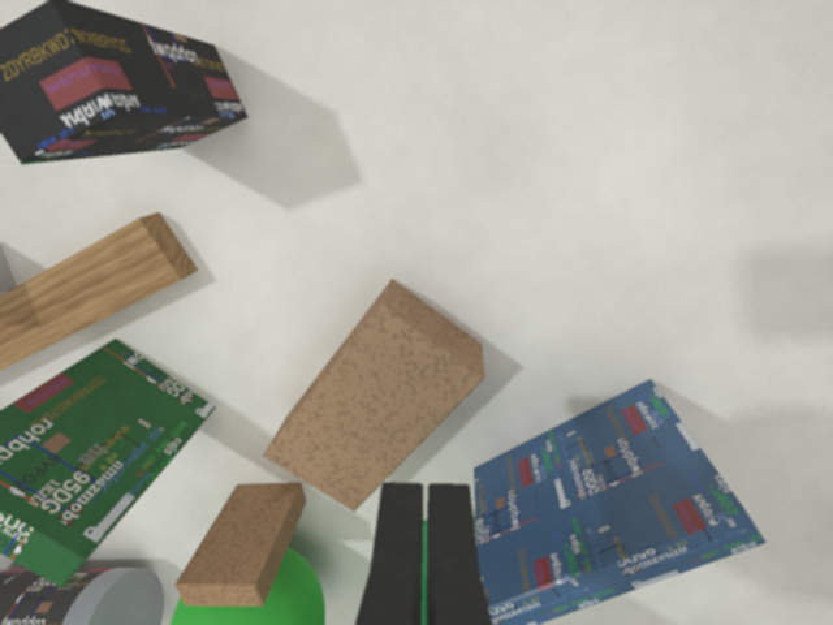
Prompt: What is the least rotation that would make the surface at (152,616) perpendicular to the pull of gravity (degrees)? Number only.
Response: 90

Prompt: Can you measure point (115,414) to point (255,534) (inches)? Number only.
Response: 3.2

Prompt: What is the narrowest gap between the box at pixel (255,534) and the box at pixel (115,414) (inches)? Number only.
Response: 1.5

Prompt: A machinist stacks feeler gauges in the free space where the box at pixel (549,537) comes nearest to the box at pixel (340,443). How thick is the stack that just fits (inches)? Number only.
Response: 1.6

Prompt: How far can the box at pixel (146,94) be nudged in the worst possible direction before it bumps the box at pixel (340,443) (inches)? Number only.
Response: 3.2

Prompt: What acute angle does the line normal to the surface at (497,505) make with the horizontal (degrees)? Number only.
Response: 0

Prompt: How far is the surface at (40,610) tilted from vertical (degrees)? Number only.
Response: 17

